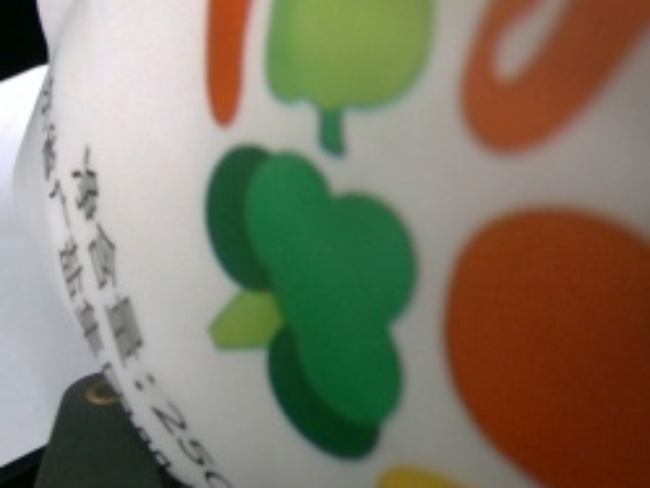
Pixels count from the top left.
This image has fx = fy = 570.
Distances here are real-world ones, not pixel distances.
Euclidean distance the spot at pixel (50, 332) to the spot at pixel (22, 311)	0.018 m
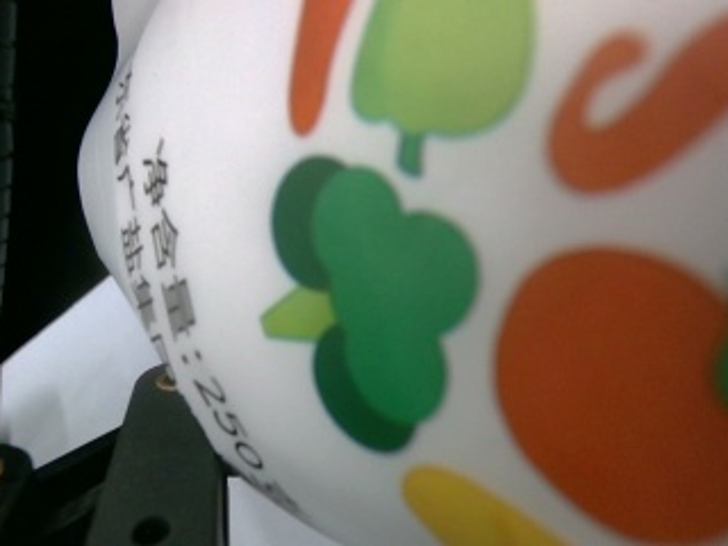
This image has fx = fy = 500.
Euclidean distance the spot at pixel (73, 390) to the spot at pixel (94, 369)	0.016 m
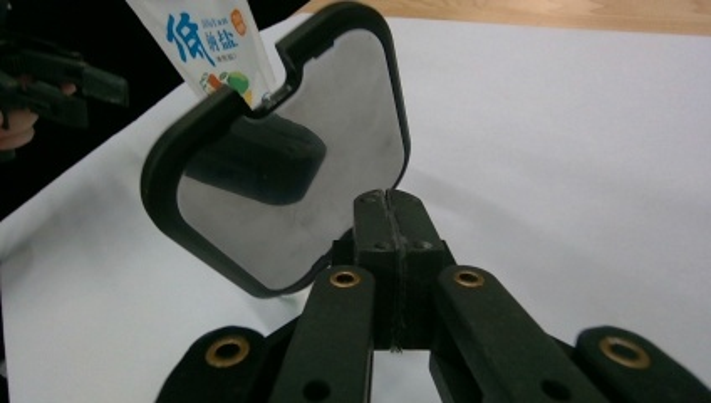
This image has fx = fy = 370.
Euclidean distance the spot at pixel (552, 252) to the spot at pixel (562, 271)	0.011 m
